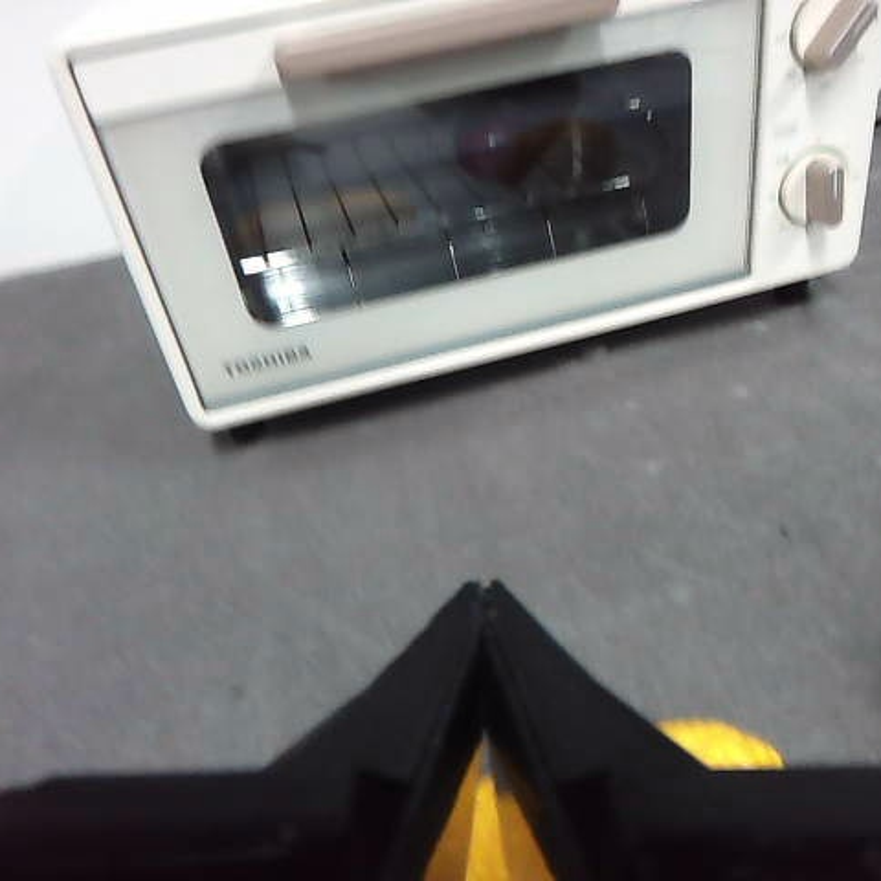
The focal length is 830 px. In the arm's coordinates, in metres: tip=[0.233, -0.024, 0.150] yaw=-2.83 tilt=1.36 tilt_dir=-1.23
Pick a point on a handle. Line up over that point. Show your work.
Handle: at (421, 32)
Going straight down, the gripper lands: below the image
Gap right in the image: about -0.016 m
Gap up in the image: about 0.257 m
Image right, in the arm's axes = (cos(yaw), sin(yaw)) = (cos(-2.83), sin(-2.83)) = (-0.952, -0.307)
Image up, in the arm's axes = (-sin(yaw), cos(yaw)) = (0.307, -0.952)
Move = gap right * image right + gap up * image up = -0.016 * (-0.952, -0.307) + 0.257 * (0.307, -0.952) = (0.094, -0.240) m
Goal = tip + move = (0.233, -0.024) + (0.094, -0.240) = (0.327, -0.264) m
Length of the move = sqrt(0.094^2 + (-0.240)^2) = 0.258 m
Lined up to begin with (within 0.02 m)? 0.258 >= 0.02, so no
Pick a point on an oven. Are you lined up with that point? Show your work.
Oven: at (624, 197)
Going straight down, the gripper lands: below the image
Gap right in the image: about 0.066 m
Gap up in the image: about 0.321 m
Image right, in the arm's axes = (cos(yaw), sin(yaw)) = (cos(-2.83), sin(-2.83)) = (-0.952, -0.307)
Image up, in the arm's axes = (-sin(yaw), cos(yaw)) = (0.307, -0.952)
Move = gap right * image right + gap up * image up = 0.066 * (-0.952, -0.307) + 0.321 * (0.307, -0.952) = (0.036, -0.326) m
Goal = tip + move = (0.233, -0.024) + (0.036, -0.326) = (0.269, -0.350) m
Length of the move = sqrt(0.036^2 + (-0.326)^2) = 0.328 m
Lined up (within 0.02 m)? 0.328 >= 0.02, so no
